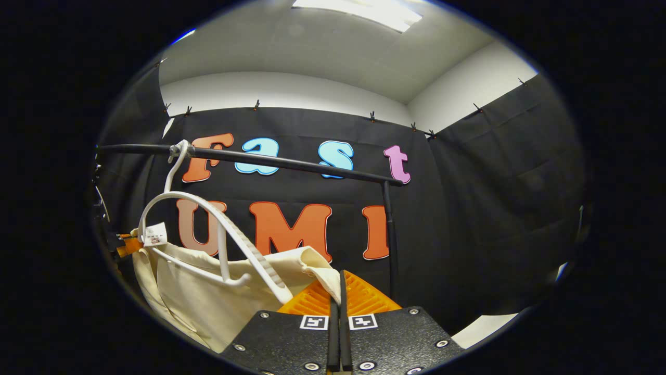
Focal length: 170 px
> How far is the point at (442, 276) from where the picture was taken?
Its depth is about 31.3 inches.
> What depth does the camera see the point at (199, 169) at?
26.3 inches from the camera.
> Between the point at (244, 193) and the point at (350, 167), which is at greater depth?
That would be the point at (350, 167).
